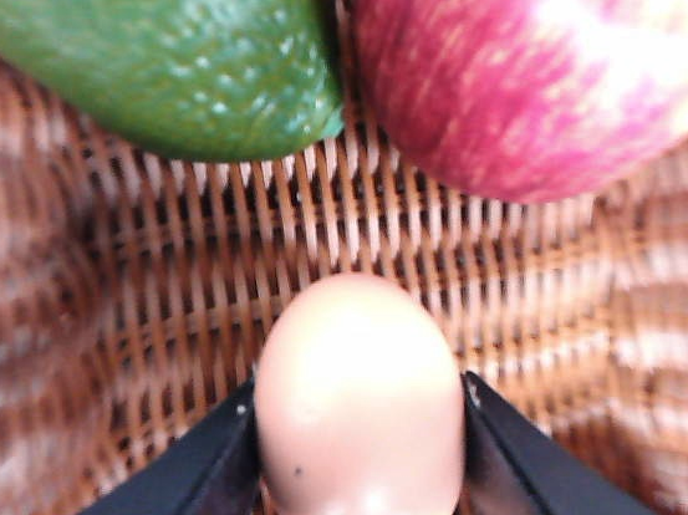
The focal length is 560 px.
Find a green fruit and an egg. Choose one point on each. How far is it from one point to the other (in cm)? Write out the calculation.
Green fruit: at (203, 59), depth ≈ 8.9 cm
Egg: at (360, 406), depth ≈ 9.9 cm
Gap across the image ≈ 6.2 cm
Depth gap = 9.9 - 8.9 = 1.0 cm
Distance = sqrt(gap across the image^2 + depth gap^2) = sqrt(6.2^2 + 1.0^2) = 6.3 cm
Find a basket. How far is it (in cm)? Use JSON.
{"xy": [125, 276], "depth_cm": 13.4}
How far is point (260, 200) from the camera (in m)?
0.137
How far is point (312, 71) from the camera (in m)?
0.101
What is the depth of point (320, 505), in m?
0.099
